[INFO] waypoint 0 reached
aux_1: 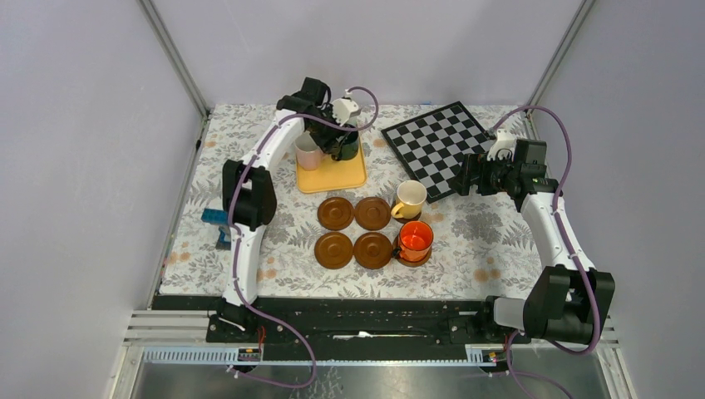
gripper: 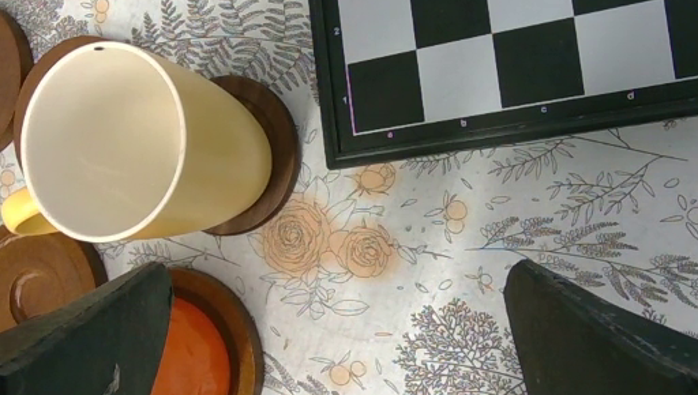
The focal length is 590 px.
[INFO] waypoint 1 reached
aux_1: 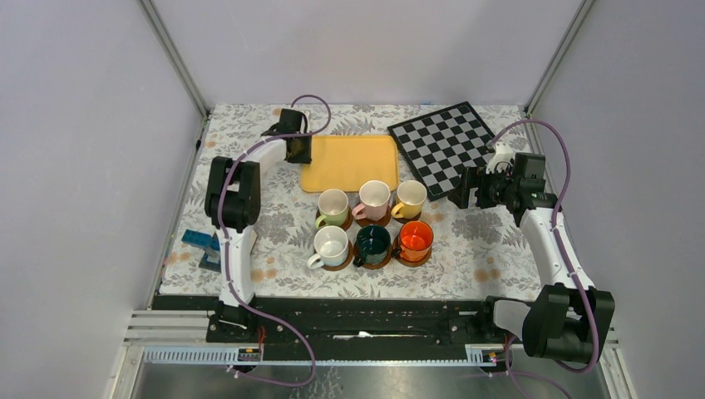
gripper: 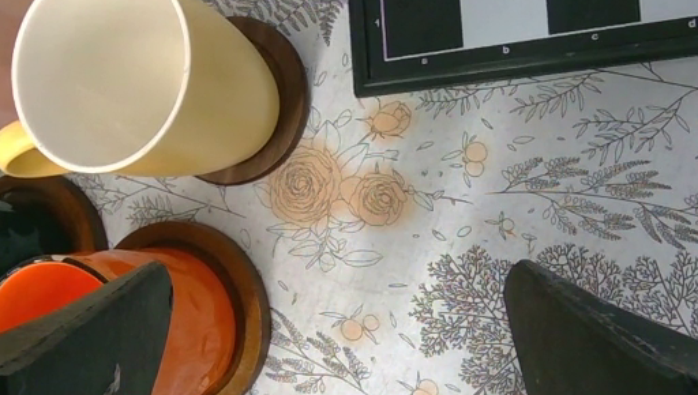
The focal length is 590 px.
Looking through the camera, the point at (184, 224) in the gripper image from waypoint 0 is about 25.4 cm away.
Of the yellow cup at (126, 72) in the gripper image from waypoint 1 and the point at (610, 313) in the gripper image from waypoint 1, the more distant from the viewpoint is the yellow cup at (126, 72) in the gripper image from waypoint 1.
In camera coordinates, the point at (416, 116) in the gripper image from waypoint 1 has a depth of 28.7 cm.
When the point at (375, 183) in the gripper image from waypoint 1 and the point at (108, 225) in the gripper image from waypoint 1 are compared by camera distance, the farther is the point at (108, 225) in the gripper image from waypoint 1.
